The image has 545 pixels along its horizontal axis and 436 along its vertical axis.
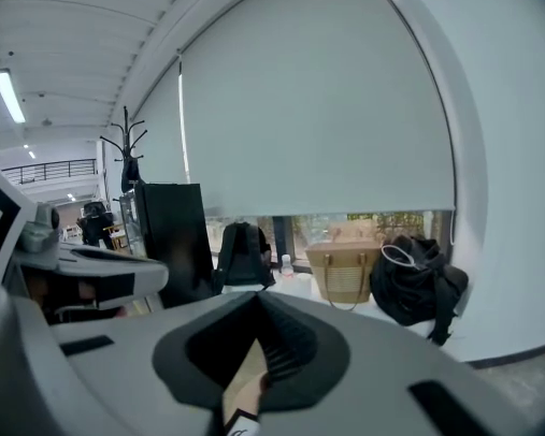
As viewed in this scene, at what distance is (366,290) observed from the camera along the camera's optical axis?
65.0cm

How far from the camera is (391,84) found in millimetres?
492

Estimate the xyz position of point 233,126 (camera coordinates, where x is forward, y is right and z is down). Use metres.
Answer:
(0.917, -0.239, -0.581)

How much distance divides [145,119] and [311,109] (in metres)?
2.10

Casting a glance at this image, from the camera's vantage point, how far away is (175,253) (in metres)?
0.75

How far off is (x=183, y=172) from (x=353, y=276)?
143.6 cm

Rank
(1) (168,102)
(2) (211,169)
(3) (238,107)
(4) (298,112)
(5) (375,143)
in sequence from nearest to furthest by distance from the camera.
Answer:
(5) (375,143) < (4) (298,112) < (3) (238,107) < (2) (211,169) < (1) (168,102)

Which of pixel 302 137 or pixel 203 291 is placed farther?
pixel 203 291

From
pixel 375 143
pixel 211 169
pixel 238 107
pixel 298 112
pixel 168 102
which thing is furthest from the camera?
pixel 168 102

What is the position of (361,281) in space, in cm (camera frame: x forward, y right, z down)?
(64.1, 38.6, 27.7)

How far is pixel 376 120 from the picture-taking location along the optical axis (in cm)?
57.1

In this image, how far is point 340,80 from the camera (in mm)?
587

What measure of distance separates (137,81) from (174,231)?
2.05m

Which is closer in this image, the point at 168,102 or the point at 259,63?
the point at 259,63

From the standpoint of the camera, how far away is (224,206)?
1098 mm

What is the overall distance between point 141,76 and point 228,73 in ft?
4.57

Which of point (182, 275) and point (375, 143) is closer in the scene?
point (375, 143)

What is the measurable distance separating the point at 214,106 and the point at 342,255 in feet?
3.96

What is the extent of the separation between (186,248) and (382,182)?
1.01 meters

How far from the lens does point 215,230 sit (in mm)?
1595

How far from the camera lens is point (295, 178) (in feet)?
2.66

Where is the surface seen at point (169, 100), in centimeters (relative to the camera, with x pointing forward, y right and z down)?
(119.3, -100.6, -116.2)

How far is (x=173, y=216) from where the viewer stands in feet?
2.46
